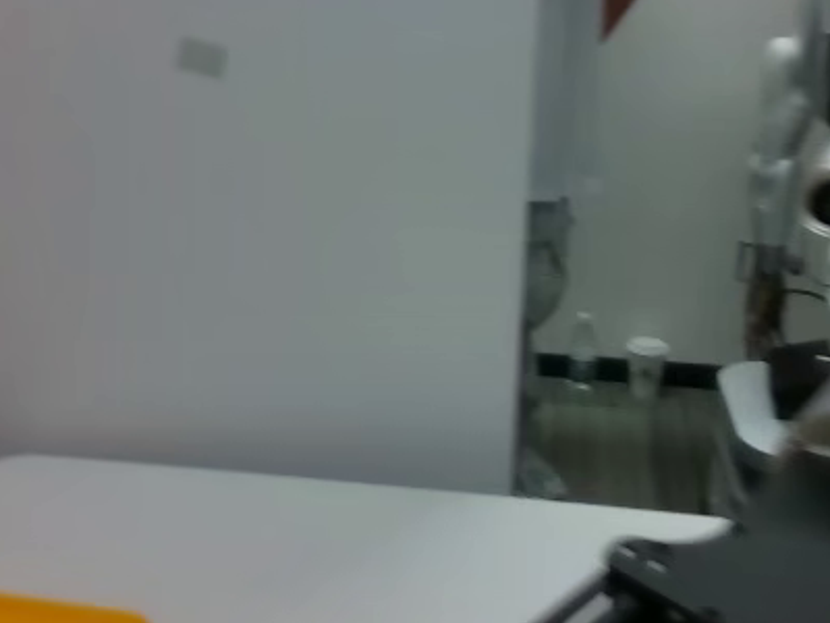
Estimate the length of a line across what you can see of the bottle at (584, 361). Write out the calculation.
Actual size ≈ 18.2 cm
Endpoints: (584, 314), (584, 393)
Size in the image = 393 - 314 = 79 px
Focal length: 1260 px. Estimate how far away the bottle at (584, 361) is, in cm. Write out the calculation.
Depth = focal length * actual size / size in the image = 1260 * 18.2 / 79 = 290.3 cm
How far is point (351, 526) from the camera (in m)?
0.731
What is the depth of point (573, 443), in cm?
261.9
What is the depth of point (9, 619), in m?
0.437
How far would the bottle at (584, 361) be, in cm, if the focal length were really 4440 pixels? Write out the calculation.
Depth = focal length * actual size / size in the image = 4440 * 18.2 / 79 = 1022.9 cm
